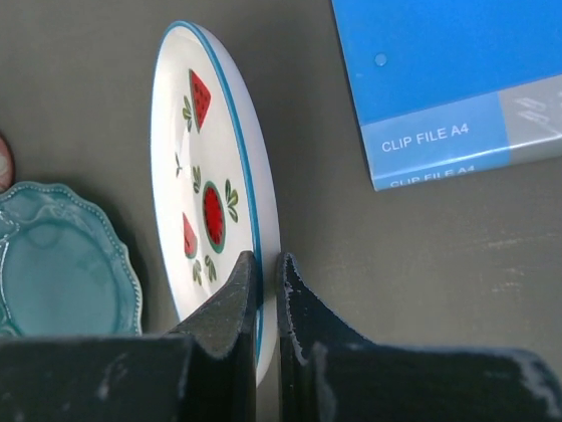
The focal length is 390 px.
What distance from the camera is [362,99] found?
0.852ft

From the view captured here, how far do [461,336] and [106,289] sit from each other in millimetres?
290

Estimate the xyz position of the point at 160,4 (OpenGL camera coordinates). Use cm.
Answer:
(-9.5, 16.2, -30.5)

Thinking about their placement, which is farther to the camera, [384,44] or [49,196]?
[49,196]

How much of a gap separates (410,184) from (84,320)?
30.7 centimetres

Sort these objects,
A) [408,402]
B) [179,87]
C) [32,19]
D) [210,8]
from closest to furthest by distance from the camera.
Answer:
[408,402] < [179,87] < [210,8] < [32,19]

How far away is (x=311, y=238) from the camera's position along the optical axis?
29.7 centimetres

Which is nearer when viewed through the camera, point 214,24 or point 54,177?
point 214,24

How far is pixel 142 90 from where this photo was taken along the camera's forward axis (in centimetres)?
31.9

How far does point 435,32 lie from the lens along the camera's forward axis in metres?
0.243

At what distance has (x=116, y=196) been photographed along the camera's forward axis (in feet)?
1.113

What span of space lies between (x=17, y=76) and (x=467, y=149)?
38.1 centimetres

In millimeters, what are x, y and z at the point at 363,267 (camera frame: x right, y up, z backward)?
(61, -42, -290)

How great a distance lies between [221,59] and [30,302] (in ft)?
1.129

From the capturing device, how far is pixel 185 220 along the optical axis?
251 millimetres

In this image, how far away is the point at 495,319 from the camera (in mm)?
269

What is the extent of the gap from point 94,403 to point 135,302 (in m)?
0.314

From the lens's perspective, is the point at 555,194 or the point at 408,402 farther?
the point at 555,194

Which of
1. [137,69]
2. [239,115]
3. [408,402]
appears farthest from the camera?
[137,69]

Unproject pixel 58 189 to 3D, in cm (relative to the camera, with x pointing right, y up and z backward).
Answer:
(-18.8, 1.8, -33.0)

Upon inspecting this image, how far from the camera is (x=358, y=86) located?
25.9 cm

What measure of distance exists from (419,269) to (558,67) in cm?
15.0

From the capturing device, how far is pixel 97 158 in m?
0.340
